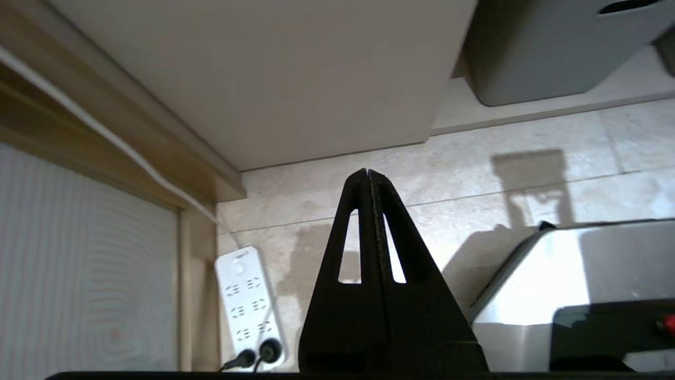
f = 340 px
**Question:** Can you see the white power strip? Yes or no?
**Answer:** yes

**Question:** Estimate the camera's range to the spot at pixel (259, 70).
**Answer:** 43.1 cm.

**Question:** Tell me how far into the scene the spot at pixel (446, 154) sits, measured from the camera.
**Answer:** Its depth is about 73.2 cm.

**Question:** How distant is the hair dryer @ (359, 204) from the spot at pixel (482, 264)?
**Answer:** I can't find the hair dryer in this picture.

